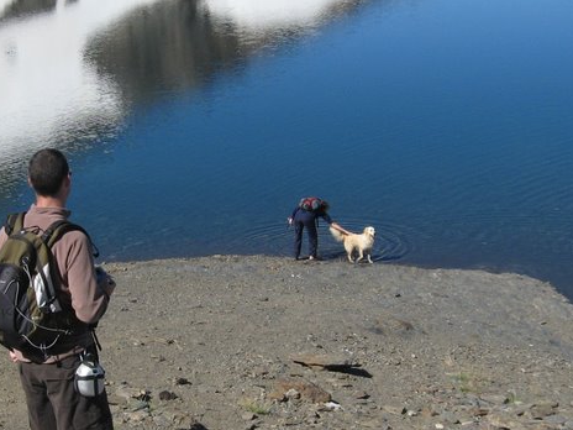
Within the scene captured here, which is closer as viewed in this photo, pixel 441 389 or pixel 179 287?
pixel 441 389

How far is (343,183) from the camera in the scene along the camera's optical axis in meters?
23.0

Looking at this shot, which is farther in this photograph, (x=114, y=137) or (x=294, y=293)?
(x=114, y=137)

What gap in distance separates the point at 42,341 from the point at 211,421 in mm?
3426

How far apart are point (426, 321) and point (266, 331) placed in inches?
95.0

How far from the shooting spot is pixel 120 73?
3702cm

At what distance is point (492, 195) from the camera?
844 inches

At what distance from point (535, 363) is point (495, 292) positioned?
3.53m

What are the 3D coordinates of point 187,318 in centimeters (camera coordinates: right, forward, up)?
(-120, 1298, -124)

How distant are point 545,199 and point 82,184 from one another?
9697mm

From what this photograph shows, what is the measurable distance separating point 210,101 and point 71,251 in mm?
27070

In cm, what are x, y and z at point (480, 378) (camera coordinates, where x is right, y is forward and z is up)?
(201, 1132, -170)

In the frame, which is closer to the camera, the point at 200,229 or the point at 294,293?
the point at 294,293

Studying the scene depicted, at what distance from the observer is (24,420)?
8681 mm

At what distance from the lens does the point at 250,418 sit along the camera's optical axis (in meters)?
9.28

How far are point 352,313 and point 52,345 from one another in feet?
26.3

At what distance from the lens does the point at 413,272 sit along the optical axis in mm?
16933

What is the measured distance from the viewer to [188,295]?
14.5m

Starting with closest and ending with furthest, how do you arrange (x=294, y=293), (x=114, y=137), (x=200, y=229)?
(x=294, y=293)
(x=200, y=229)
(x=114, y=137)

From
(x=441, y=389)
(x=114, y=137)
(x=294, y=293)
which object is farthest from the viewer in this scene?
(x=114, y=137)

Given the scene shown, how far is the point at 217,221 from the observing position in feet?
68.1

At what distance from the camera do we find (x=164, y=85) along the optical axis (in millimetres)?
34997

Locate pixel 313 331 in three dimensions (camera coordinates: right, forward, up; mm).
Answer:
(304, 12576, -1354)
